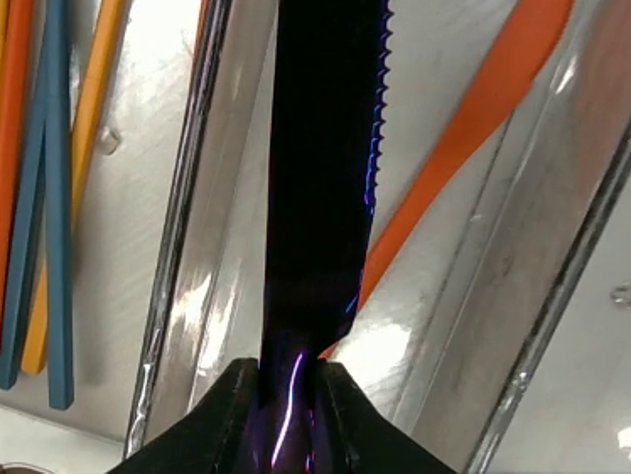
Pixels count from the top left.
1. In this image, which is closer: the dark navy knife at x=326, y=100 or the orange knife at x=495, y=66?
Out of the dark navy knife at x=326, y=100 and the orange knife at x=495, y=66, closest to the camera is the dark navy knife.
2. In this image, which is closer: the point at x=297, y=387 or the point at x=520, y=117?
Out of the point at x=297, y=387 and the point at x=520, y=117, closest to the camera is the point at x=297, y=387.
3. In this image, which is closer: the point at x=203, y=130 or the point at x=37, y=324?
Out of the point at x=203, y=130 and the point at x=37, y=324, closest to the camera is the point at x=203, y=130.
